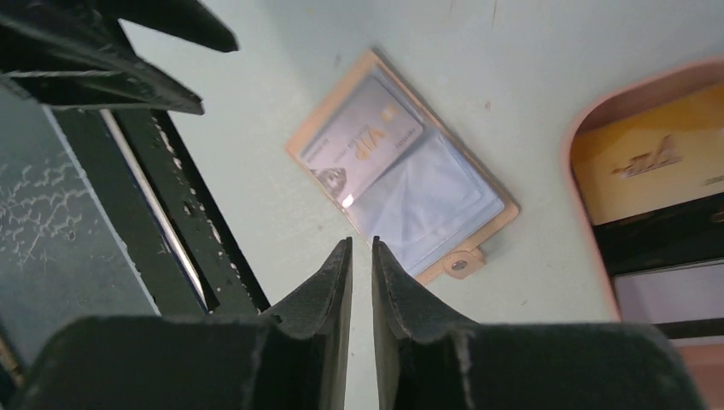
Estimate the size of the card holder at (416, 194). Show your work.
True size ≈ 17.1 cm
Edges: (325, 99), (481, 265)
Size in the image = √((481 − 325)² + (265 − 99)²) = 228 px
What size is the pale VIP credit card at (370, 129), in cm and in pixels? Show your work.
True size ≈ 8.5 cm
Edges: (320, 180), (398, 102)
Size in the image = √((398 − 320)² + (180 − 102)²) = 110 px
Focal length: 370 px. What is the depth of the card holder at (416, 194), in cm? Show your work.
Depth = focal length × true size / size in the image = 370 × 17.1 / 228 = 27.8 cm
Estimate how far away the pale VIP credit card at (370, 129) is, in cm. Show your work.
Depth = focal length × true size / size in the image = 370 × 8.5 / 110 = 28.6 cm
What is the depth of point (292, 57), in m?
0.290
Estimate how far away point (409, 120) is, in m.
0.261
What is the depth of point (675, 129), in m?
0.202
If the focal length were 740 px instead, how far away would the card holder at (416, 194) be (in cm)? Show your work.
Depth = focal length × true size / size in the image = 740 × 17.1 / 228 = 55.5 cm
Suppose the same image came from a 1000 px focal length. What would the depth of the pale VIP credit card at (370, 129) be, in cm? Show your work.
Depth = focal length × true size / size in the image = 1000 × 8.5 / 110 = 77.3 cm
